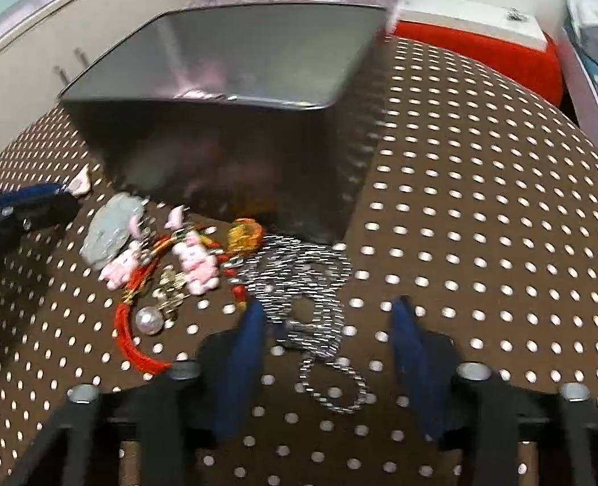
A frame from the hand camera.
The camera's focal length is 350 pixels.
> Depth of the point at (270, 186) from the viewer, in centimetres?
12.6 centimetres.
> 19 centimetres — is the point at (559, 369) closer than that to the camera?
Yep.
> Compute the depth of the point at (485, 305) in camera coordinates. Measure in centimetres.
12.2 centimetres.
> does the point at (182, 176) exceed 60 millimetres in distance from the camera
Yep.
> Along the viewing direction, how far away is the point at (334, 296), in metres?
0.133 metres.
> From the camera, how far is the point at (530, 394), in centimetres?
6.7 centimetres.
